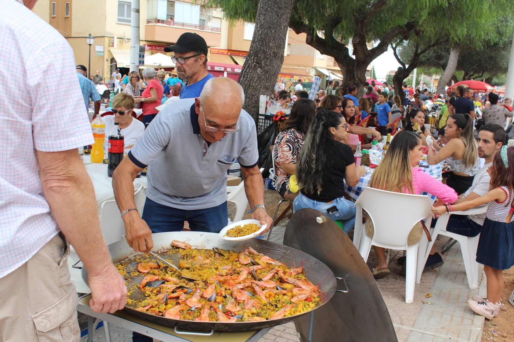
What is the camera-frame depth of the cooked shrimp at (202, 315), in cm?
184.0
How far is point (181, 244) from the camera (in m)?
2.582
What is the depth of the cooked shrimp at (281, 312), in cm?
193.3
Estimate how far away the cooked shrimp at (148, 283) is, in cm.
217.4
